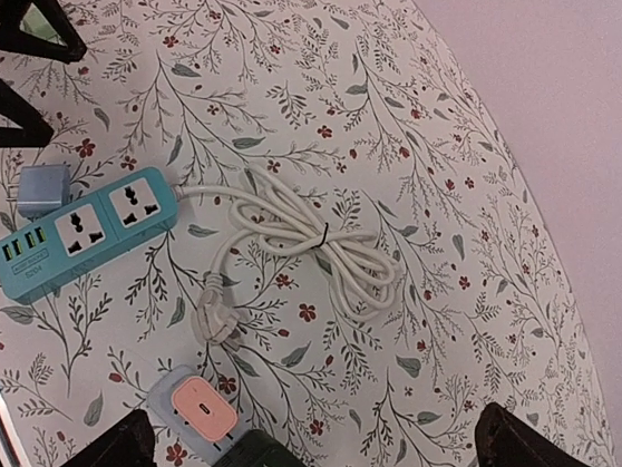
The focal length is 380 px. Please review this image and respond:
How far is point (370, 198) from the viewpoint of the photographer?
403mm

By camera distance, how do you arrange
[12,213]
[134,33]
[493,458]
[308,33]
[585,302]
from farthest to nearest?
[585,302] > [308,33] > [134,33] > [12,213] > [493,458]

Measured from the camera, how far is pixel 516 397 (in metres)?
0.398

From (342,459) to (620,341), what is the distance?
474 millimetres

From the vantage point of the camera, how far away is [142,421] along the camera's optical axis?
0.284 ft

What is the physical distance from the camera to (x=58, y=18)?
195 mm

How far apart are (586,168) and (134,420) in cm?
58.3

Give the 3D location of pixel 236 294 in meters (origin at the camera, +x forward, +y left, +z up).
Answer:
(0.317, 0.063, -0.052)

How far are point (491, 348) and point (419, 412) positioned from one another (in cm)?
12.9

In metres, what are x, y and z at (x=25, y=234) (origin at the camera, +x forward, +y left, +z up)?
(0.235, 0.220, 0.000)

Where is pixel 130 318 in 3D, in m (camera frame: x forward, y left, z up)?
(0.277, 0.145, -0.068)

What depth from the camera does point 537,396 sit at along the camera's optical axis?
41.3 cm

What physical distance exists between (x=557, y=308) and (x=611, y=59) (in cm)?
36.3

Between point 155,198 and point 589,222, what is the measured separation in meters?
0.560

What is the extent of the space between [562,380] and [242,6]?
685 millimetres

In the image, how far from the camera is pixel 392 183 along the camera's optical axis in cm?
42.2

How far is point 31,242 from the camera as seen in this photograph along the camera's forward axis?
0.775 ft

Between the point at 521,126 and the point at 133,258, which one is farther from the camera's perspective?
the point at 521,126

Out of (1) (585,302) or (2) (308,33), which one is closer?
(2) (308,33)

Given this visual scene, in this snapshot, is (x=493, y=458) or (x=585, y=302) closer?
(x=493, y=458)

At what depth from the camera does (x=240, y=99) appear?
382mm

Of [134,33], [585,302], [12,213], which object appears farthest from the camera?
[585,302]

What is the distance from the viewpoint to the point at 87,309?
0.870 ft
